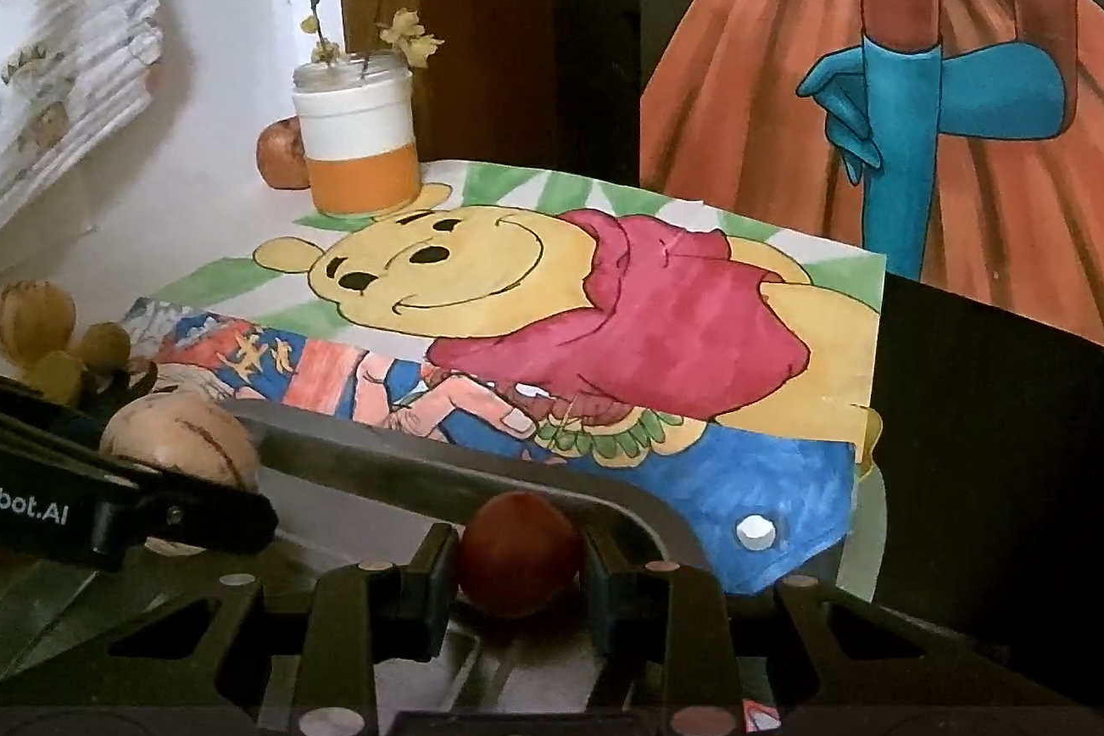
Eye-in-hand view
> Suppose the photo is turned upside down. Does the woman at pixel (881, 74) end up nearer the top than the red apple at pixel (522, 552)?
No.
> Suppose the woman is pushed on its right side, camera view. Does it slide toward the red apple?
Yes.
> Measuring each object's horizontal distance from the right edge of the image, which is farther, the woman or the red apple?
The red apple.
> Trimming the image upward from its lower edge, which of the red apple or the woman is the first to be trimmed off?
The red apple.
